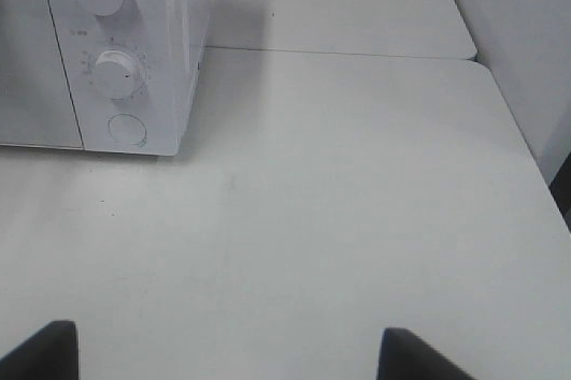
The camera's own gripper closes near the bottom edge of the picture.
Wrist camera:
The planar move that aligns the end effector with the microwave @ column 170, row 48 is 1.7 inches to the left and 1.9 inches up.
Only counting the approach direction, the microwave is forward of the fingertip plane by 14.0 inches.
